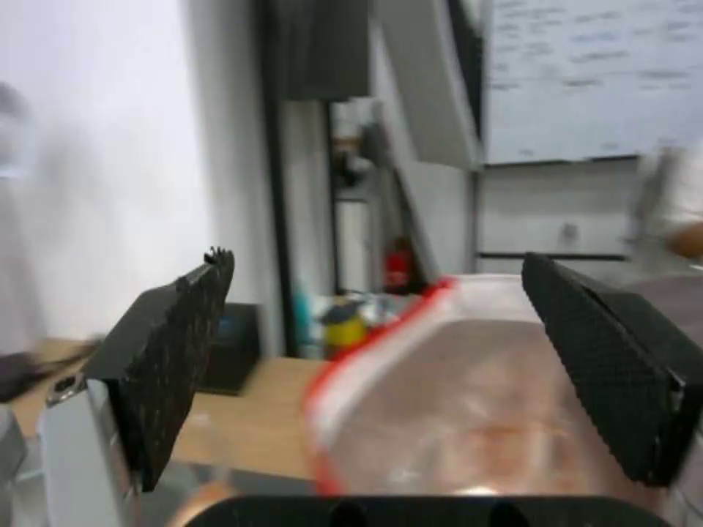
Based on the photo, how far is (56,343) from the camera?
2.864 ft

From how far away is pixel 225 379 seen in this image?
664mm

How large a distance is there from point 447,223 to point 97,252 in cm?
240.4

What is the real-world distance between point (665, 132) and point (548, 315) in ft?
9.922

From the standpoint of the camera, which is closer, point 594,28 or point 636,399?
point 636,399

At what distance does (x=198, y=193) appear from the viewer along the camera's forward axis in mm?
722

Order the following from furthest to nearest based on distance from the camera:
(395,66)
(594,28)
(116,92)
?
(594,28)
(395,66)
(116,92)

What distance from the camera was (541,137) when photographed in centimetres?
241.1

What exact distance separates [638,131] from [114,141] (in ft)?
9.520

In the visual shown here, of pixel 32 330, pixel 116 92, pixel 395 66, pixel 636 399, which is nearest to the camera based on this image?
pixel 636 399

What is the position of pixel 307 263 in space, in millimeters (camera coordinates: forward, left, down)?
(1290, 163, 5)

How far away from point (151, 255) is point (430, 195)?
2281mm

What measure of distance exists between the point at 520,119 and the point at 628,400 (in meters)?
2.690

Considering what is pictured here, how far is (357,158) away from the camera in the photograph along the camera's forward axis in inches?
92.44

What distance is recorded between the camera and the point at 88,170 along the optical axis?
761 mm

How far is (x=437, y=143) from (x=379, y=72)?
1.127m

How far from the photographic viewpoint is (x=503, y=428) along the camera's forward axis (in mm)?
298

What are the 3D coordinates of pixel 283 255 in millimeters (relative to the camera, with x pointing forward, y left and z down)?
(863, 168, -11)

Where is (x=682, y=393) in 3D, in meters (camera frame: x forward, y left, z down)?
(0.069, -0.065, 0.020)

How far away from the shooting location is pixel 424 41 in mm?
1423

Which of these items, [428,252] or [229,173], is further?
[428,252]

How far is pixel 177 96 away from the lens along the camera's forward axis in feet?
2.225

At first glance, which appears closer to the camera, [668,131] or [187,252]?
[187,252]
